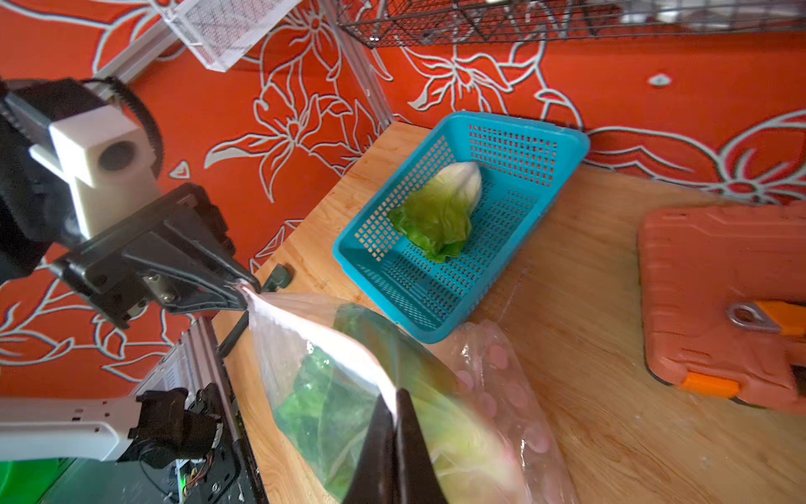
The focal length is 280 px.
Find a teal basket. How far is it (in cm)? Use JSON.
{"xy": [527, 154], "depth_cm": 47.2}
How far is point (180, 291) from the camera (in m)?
0.21
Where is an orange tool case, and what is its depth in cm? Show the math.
Position in the image: (720, 256)
Endpoints: (722, 206), (722, 396)
Apparent span = 396 - 206 = 190 px
Physical span: about 19.2 cm
Depth = focal length * physical span / apparent span = 280 * 19.2 / 190 = 28.3 cm
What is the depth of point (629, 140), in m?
0.43
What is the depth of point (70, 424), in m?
0.35
